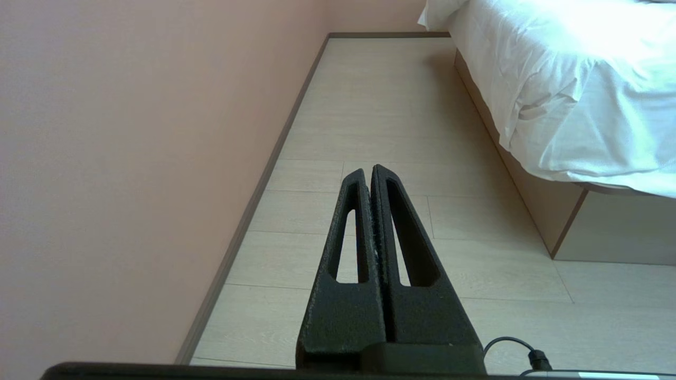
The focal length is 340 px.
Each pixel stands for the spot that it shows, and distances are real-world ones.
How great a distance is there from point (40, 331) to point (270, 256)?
1.917ft

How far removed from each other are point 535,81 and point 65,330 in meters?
0.85

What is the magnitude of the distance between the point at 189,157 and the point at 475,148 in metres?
1.07

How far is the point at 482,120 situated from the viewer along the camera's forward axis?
5.038 feet

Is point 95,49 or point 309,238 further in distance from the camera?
point 309,238

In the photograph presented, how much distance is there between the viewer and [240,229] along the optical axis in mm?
1003

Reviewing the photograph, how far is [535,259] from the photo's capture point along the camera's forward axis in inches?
36.22

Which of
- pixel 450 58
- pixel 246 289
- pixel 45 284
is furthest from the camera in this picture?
pixel 450 58

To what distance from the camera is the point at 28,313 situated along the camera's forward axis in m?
0.39

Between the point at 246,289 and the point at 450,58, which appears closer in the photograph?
the point at 246,289

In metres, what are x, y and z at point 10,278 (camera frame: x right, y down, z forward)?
(-0.356, 0.091, 0.369)

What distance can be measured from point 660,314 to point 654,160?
39.0cm

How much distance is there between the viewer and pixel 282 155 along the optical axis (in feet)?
4.49

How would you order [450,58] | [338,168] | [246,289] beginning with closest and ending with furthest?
[246,289], [338,168], [450,58]

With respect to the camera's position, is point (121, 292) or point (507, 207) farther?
point (507, 207)

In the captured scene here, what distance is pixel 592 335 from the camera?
0.75 metres

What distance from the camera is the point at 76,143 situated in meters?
0.44

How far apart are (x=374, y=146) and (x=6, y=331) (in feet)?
3.92

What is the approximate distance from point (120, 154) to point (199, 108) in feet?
0.91

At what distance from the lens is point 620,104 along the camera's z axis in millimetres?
603

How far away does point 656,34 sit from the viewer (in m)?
0.60

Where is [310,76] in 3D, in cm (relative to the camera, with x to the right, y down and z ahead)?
(-16.6, -68.5, 198.6)

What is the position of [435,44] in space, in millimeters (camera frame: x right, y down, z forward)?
(690, -1078, 2449)
